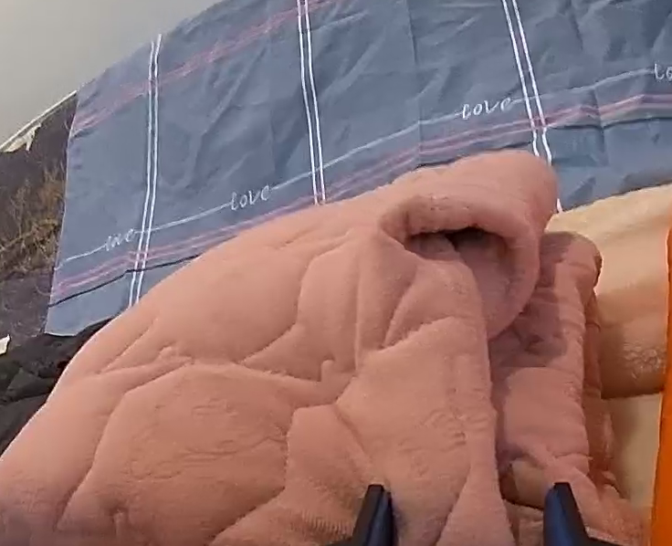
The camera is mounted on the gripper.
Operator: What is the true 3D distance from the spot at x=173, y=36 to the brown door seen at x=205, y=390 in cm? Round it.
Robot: I can't tell, because I don't see any brown door.
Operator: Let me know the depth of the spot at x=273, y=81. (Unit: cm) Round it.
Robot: 85 centimetres
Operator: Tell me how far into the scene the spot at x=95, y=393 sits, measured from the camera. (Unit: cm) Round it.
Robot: 15 centimetres
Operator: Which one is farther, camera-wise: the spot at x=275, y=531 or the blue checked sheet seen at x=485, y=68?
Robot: the blue checked sheet seen at x=485, y=68
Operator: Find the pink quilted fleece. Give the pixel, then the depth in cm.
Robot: x=302, y=406, 13 centimetres
